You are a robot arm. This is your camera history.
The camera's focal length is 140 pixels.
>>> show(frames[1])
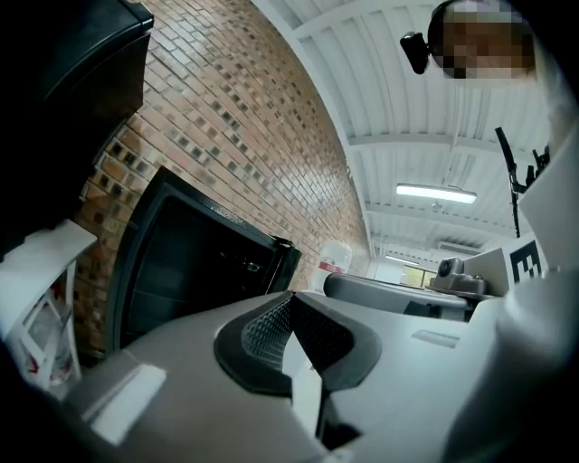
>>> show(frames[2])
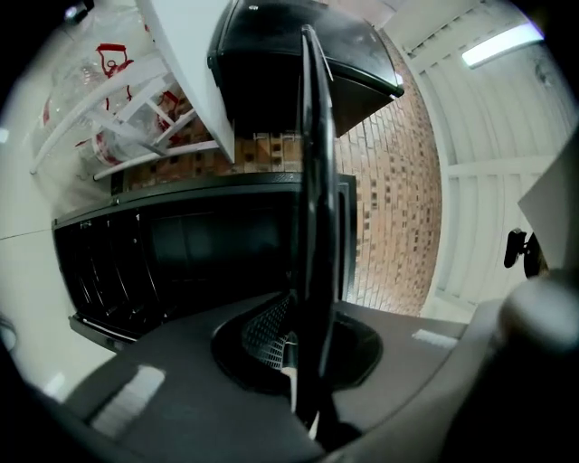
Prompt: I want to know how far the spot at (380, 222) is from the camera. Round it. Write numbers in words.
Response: seventy-one centimetres

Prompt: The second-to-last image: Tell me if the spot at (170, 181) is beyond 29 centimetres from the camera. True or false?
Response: false

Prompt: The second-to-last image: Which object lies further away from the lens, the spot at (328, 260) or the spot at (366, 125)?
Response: the spot at (366, 125)

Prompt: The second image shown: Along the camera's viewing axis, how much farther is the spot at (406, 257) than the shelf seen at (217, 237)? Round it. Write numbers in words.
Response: thirty-three centimetres

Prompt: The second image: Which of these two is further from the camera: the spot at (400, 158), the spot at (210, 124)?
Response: the spot at (400, 158)

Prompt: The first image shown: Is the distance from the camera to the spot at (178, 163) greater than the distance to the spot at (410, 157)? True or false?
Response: false

